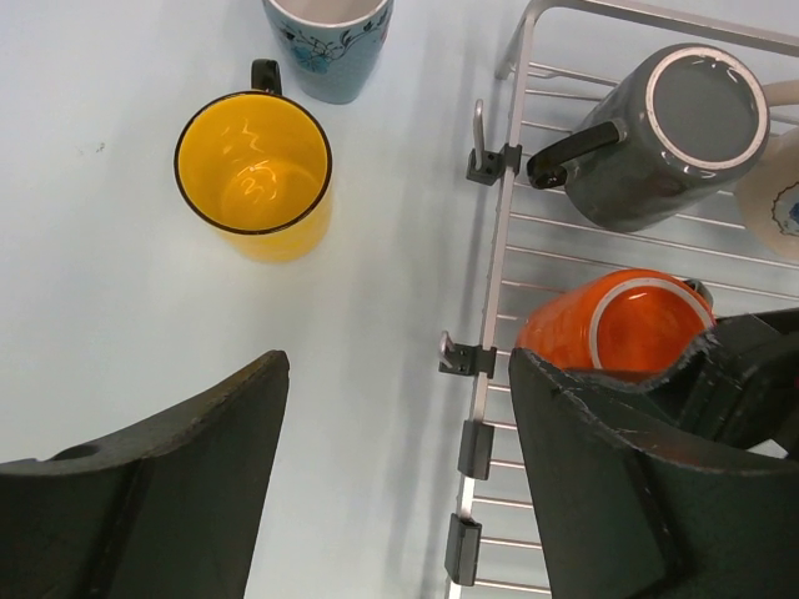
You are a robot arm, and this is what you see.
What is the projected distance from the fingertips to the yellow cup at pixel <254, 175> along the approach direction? 21.1 cm
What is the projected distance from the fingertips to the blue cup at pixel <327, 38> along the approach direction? 21.9 cm
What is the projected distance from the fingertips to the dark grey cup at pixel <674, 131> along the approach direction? 15.3 cm
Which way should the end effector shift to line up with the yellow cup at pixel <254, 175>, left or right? left
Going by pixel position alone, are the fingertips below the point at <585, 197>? yes
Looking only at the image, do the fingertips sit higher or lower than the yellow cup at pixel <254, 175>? lower
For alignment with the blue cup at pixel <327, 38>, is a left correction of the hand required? yes
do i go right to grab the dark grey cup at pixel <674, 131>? yes
